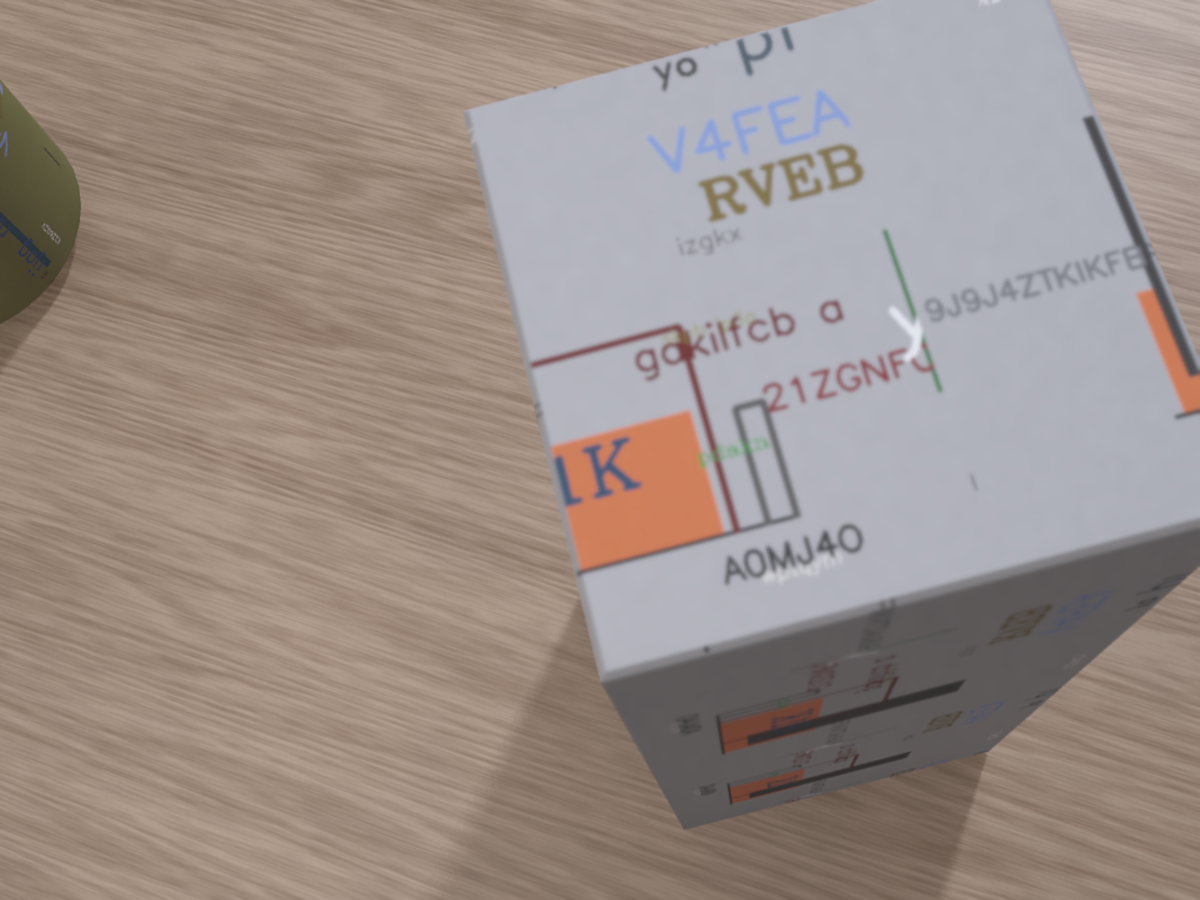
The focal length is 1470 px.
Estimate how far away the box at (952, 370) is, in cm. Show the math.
Actual span ≈ 6.8 cm
Opposite edges: (551, 474), (1179, 312)
Span in the image = √((1179 - 551)² + (474 - 312)²) = 649 px
Distance = focal length × actual span / span in the image = 1470 × 6.8 / 649 = 15.4 cm
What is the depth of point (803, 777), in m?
0.281
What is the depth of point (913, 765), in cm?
31.1
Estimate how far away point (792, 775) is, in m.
0.273
